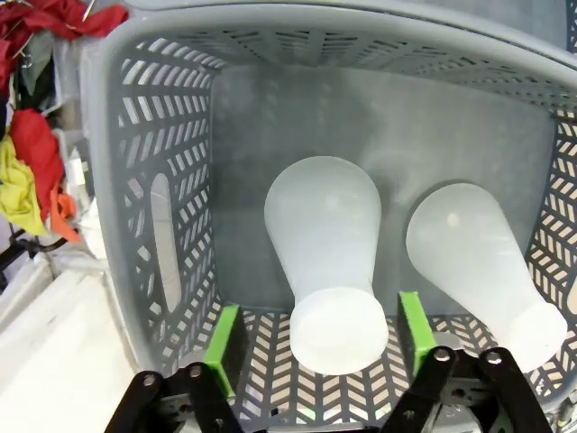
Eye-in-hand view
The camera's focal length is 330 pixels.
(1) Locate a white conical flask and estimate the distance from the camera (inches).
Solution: column 326, row 243, 6.1 inches
